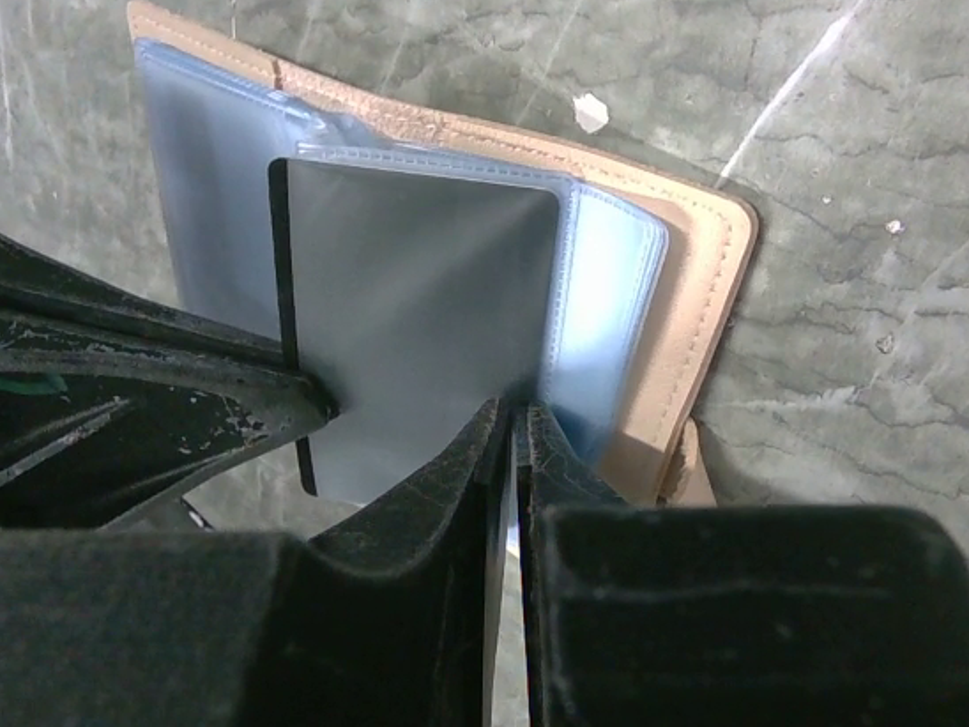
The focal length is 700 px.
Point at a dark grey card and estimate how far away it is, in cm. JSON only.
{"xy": [414, 276], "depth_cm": 14.5}
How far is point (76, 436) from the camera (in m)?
0.139
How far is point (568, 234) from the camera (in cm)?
13.3
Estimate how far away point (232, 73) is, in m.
0.161
